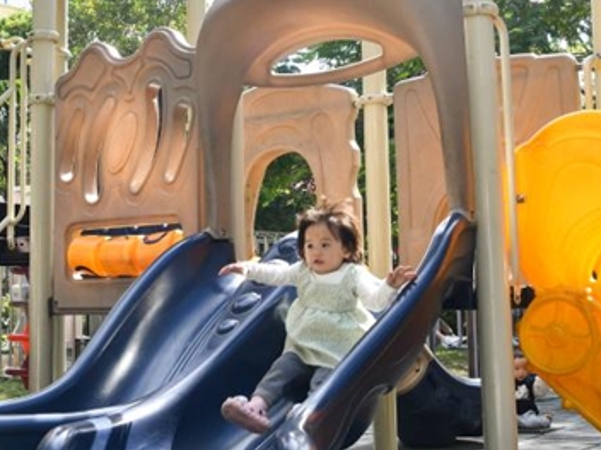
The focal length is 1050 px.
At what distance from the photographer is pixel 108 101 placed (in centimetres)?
604

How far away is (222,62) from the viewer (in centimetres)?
554

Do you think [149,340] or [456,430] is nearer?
[149,340]

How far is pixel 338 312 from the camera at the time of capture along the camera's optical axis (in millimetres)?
4493

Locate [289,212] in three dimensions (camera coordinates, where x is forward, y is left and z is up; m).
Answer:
(24.50, 0.26, 0.30)

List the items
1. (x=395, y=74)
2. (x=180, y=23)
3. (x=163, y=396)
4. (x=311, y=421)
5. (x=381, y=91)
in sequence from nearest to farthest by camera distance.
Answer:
(x=311, y=421)
(x=163, y=396)
(x=381, y=91)
(x=395, y=74)
(x=180, y=23)

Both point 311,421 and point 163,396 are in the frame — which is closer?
point 311,421

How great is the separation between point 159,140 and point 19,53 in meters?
1.60

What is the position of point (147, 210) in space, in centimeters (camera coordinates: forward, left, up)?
(590, 86, 8)

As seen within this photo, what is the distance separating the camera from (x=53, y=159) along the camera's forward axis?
6157mm

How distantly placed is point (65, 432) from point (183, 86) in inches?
103

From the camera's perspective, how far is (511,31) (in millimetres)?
13469

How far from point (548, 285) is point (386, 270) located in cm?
167

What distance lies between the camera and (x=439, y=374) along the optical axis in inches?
315

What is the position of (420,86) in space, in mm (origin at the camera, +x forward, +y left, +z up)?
(6905, -781, 904)

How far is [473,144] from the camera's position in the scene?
4.70 m

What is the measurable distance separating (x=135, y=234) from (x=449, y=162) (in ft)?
7.29

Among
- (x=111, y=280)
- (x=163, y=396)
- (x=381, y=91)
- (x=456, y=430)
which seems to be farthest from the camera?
(x=456, y=430)

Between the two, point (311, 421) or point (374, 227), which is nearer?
point (311, 421)

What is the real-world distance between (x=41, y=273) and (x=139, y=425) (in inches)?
82.2

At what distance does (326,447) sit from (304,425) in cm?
24

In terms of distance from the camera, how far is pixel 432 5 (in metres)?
4.73

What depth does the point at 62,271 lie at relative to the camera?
5.98 metres
